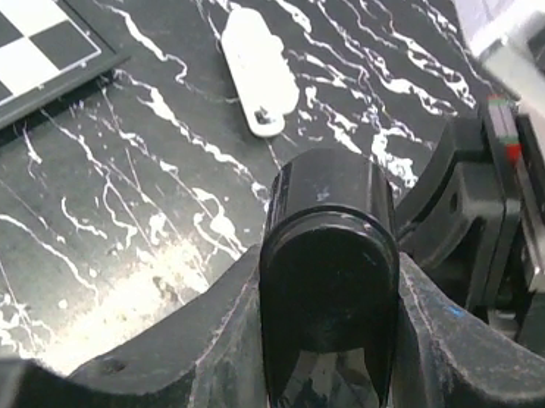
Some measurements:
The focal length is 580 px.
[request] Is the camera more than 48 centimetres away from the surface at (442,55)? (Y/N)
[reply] Y.
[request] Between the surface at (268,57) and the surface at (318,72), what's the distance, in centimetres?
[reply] About 8.6 centimetres.
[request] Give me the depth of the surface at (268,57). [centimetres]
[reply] About 46.4 centimetres.
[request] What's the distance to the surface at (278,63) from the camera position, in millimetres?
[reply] About 466 millimetres.
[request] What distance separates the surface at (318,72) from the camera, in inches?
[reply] About 21.1 inches.
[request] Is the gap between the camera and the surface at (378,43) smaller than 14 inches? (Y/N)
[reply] N.
